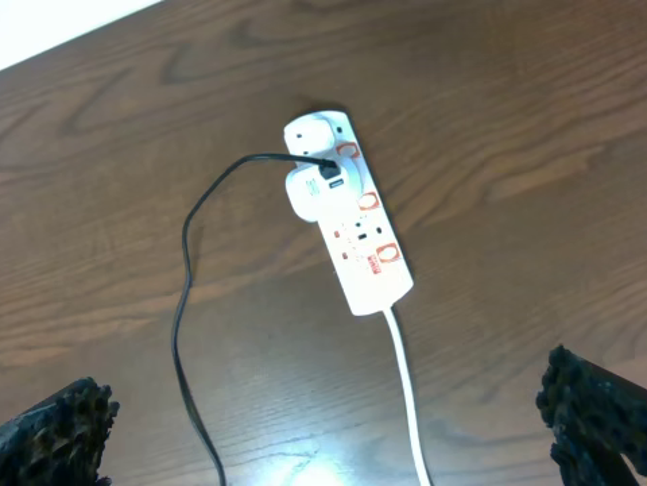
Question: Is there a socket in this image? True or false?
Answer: true

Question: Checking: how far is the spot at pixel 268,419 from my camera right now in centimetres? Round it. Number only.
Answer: 44

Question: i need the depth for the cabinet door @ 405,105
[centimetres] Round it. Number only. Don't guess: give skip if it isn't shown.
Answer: skip

